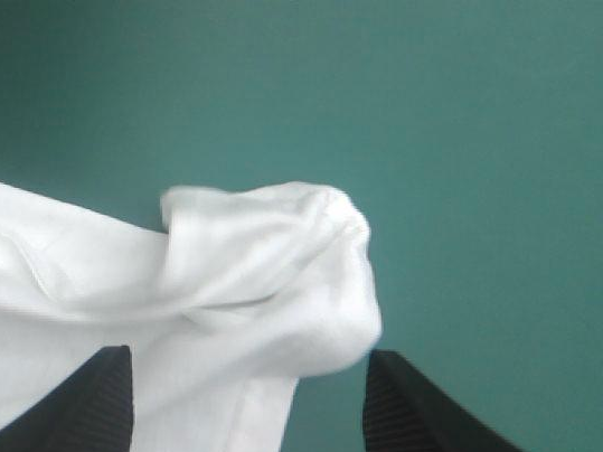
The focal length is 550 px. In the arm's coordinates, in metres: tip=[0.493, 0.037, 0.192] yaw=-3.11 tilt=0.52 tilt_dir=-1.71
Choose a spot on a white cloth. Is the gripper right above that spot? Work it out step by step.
White cloth: at (12, 282)
Where the gripper would land: (219, 358)
Offset right in the image ≈ -0.081 m
Offset up in the image ≈ 0.029 m
Image right, in the arm's axes = (cos(yaw), sin(yaw)) = (cos(-3.11), sin(-3.11)) = (-1.000, -0.032)
Image up, in the arm's axes = (-sin(yaw), cos(yaw)) = (0.032, -1.000)
Move = offset right * image right + offset up * image up = -0.081 * (-1.000, -0.032) + 0.029 * (0.032, -1.000) = (0.082, -0.026) m
Goal = tip + move = (0.493, 0.037) + (0.082, -0.026) = (0.575, 0.011) m
Length of the move = sqrt(0.082^2 + (-0.026)^2) = 0.086 m
Lined up (within 0.02 m)? 0.086 >= 0.02, so no
